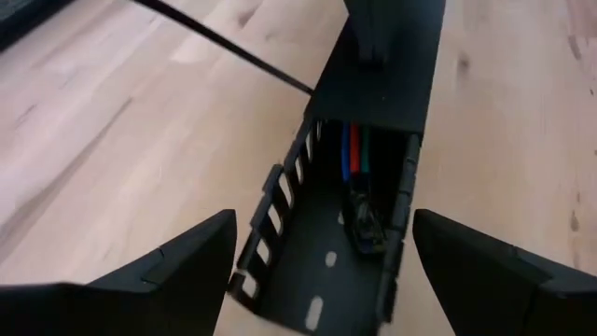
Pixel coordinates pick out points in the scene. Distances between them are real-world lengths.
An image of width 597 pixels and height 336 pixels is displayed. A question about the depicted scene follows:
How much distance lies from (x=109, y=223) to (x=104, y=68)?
5.58 inches

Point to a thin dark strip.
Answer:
(225,43)

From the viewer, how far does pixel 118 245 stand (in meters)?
0.150

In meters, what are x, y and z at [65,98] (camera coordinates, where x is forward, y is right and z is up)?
(0.218, -0.171, 0.052)

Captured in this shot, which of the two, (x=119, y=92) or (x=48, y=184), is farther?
(x=119, y=92)

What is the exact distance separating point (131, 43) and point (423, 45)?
0.231 metres

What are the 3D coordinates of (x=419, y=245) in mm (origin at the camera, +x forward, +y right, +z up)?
(102, 40, -25)

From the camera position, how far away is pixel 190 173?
0.173 m

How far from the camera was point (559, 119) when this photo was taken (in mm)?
167

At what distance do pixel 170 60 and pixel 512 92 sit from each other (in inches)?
9.53

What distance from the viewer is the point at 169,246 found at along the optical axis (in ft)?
0.238

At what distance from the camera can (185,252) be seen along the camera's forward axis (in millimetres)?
70

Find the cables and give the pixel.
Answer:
(354, 155)

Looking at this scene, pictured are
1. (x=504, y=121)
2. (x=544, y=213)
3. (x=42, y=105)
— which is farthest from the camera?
(x=42, y=105)

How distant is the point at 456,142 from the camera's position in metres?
0.163

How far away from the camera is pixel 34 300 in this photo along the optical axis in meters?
0.035

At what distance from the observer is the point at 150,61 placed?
0.775ft

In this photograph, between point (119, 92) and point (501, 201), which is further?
point (119, 92)
